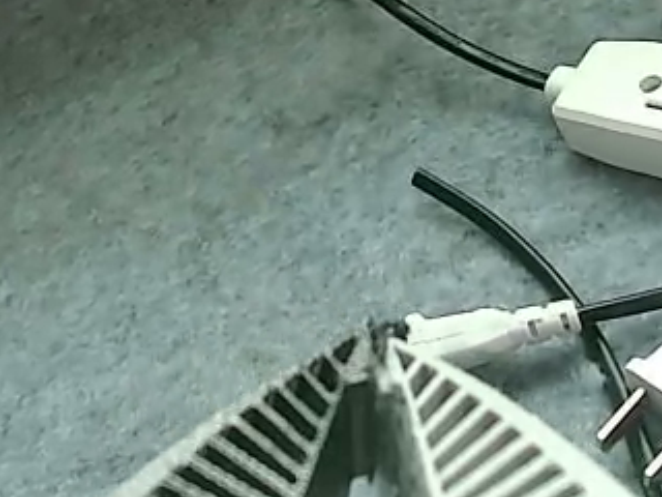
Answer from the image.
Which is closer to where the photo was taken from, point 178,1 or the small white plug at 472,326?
Comparing how far point 178,1 and the small white plug at 472,326 are from the camera, the nearer is the small white plug at 472,326.
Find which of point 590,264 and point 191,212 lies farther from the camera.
In terms of distance to the camera, between point 590,264 and point 191,212 the larger belongs to point 191,212.
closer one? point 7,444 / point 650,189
Looking at point 7,444 and point 650,189, the camera sits closer to point 650,189.
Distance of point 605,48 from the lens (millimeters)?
The depth of point 605,48 is 239 millimetres.
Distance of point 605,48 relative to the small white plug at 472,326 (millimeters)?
A straight line from the small white plug at 472,326 to point 605,48 would be 86 millimetres long.
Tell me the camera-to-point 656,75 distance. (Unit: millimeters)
From where the picture was taken, point 656,75 is about 224 millimetres away.
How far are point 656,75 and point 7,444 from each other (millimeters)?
The distance separating point 656,75 and point 7,444 is roughly 207 millimetres.
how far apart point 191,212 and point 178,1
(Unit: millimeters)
As the crow flies, point 191,212 to point 178,1 is 130 millimetres.
